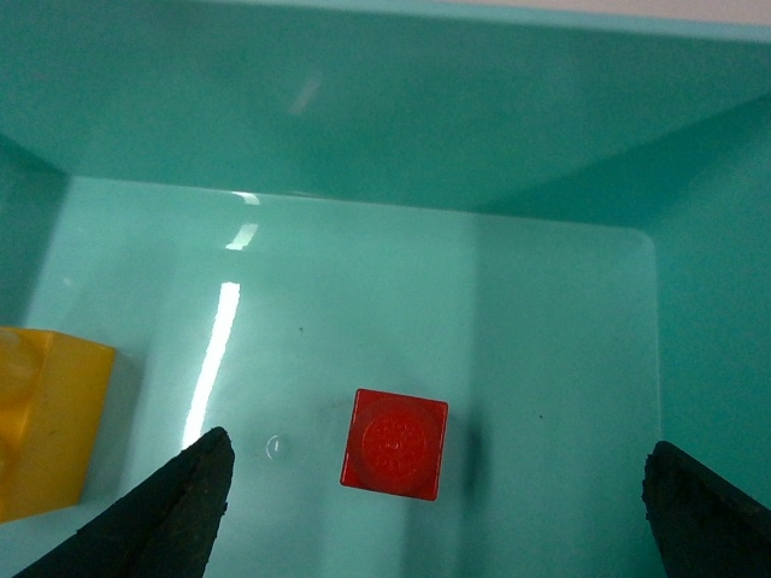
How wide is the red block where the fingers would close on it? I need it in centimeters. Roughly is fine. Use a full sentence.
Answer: Edge to edge, the red block spans 3 cm.
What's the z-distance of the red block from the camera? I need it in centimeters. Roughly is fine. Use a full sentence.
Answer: The depth of the red block is 14 cm.
